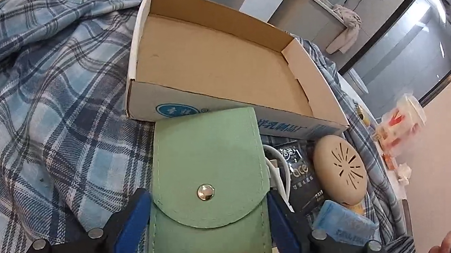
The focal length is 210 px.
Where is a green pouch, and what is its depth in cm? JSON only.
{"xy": [216, 149], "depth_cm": 12.6}
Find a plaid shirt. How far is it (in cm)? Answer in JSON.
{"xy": [39, 152], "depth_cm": 9.4}
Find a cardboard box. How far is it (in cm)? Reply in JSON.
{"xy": [199, 56], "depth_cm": 21.9}
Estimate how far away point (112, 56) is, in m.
0.17
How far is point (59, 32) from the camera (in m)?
0.15
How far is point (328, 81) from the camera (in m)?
0.28
